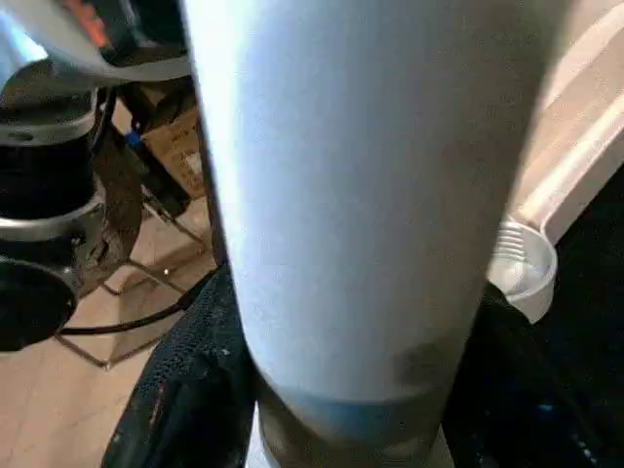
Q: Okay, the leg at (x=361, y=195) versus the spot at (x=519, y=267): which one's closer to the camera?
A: leg at (x=361, y=195)
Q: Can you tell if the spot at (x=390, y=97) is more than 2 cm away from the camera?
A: Yep
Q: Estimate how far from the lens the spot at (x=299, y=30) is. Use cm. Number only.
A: 4.2
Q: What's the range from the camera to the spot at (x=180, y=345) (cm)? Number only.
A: 7.0
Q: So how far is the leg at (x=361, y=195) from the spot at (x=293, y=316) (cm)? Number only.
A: 2.3
